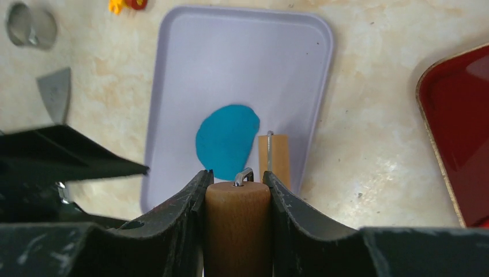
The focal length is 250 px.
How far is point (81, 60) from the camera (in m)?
0.397
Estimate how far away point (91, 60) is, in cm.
39.0
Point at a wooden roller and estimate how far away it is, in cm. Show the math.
Pixel: (238, 205)
Opposite edges: (205, 229), (270, 229)
Apparent size = 270 - 205 = 65 px
Actual size ≈ 2.7 cm
Depth = focal length · actual size / apparent size = 250 · 2.7 / 65 = 10.4 cm
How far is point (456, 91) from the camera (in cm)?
23.1
